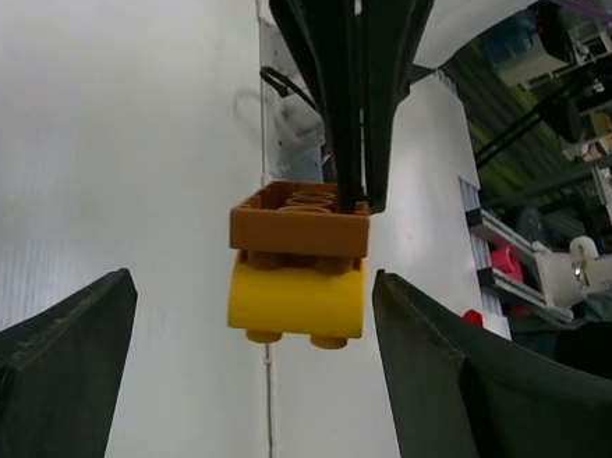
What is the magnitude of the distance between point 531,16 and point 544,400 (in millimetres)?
5126

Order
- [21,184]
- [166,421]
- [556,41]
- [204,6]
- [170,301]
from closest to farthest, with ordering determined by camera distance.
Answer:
[21,184] → [166,421] → [170,301] → [204,6] → [556,41]

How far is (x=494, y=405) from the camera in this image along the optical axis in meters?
0.071

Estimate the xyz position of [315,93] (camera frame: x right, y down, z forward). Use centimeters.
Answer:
(0.3, -4.0, 16.0)

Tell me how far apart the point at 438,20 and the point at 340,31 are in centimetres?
37.3

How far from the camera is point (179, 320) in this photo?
1.320 ft

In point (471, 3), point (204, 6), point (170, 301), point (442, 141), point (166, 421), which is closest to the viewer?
point (166, 421)

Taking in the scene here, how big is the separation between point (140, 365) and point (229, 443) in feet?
0.316

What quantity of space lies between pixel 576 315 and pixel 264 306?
47.70 inches

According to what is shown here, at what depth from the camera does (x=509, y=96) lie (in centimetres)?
453.9

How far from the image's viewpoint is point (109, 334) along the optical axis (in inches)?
5.05

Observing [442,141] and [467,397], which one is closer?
[467,397]

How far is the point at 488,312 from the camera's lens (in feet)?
2.951

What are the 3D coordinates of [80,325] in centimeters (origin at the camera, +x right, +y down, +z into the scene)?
(-4.6, 2.0, 10.9)

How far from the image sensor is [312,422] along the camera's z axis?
481mm

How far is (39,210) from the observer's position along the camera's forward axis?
339mm

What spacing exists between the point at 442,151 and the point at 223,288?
62.2 centimetres

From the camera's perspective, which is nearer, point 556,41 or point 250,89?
point 250,89

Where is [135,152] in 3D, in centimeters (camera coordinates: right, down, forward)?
(-13.2, -5.9, 41.5)

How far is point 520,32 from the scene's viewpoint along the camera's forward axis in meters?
4.310

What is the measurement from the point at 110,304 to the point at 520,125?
367.3 cm

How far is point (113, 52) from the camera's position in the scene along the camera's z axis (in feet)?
1.398

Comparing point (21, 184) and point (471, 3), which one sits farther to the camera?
point (471, 3)
